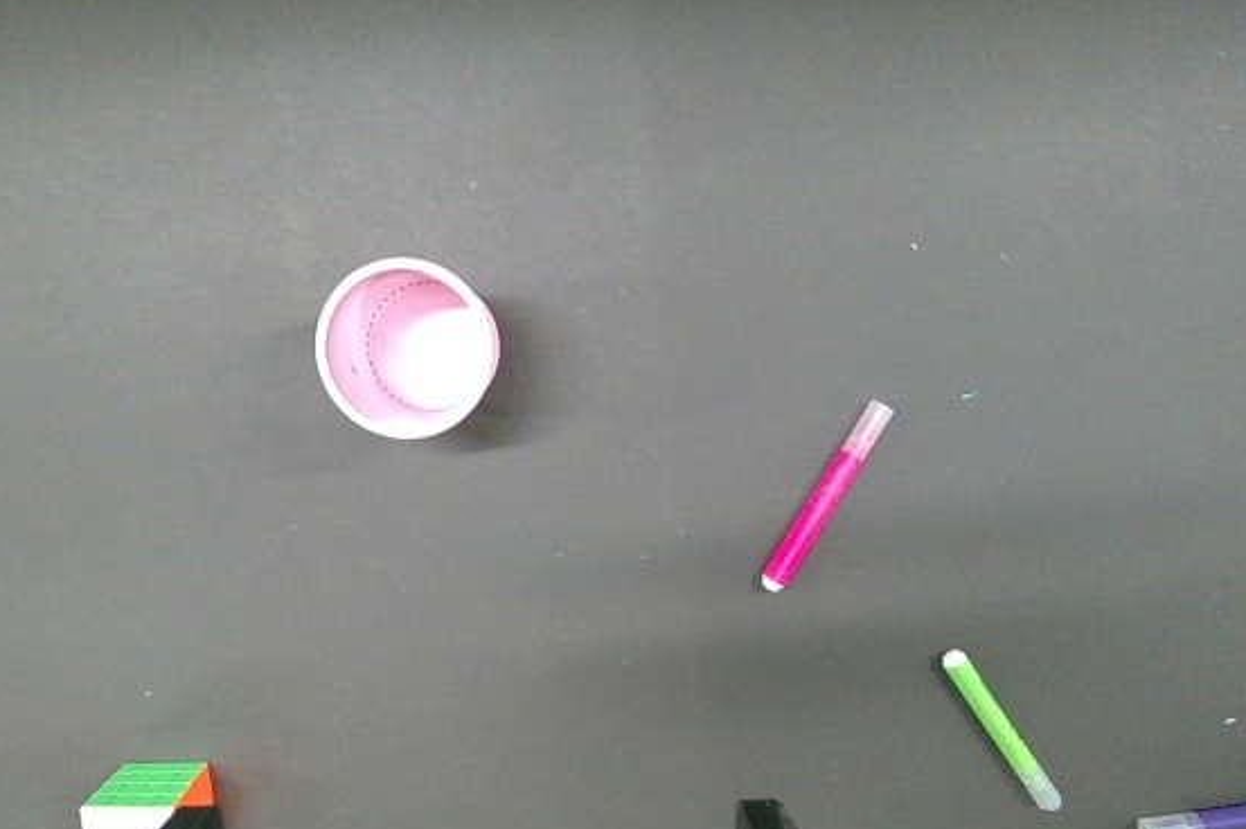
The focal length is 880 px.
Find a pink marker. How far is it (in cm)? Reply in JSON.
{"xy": [839, 476], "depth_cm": 53.9}
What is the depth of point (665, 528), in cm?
55.6
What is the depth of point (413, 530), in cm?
56.1
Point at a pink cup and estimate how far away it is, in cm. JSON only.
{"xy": [408, 345], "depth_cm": 53.3}
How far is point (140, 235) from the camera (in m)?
0.525
